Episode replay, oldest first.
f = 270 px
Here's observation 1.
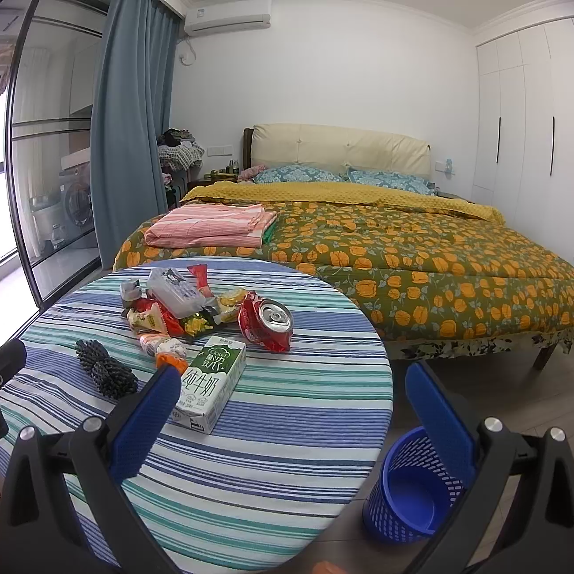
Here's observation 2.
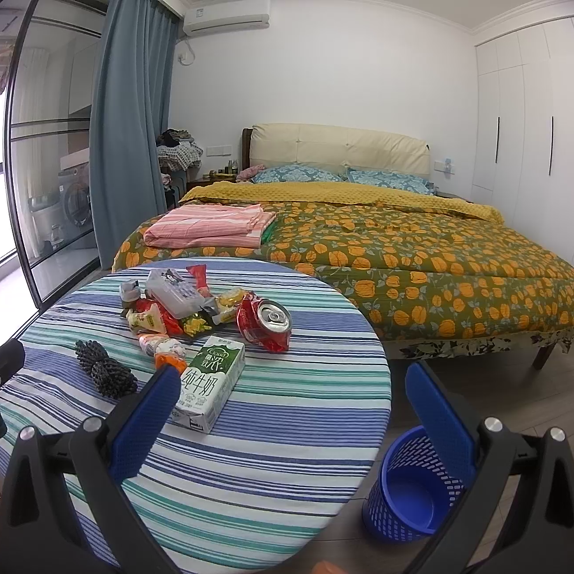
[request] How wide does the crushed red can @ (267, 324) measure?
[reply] Just about 0.08 meters.
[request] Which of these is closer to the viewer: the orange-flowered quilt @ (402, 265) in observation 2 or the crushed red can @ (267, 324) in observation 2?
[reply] Looks like the crushed red can.
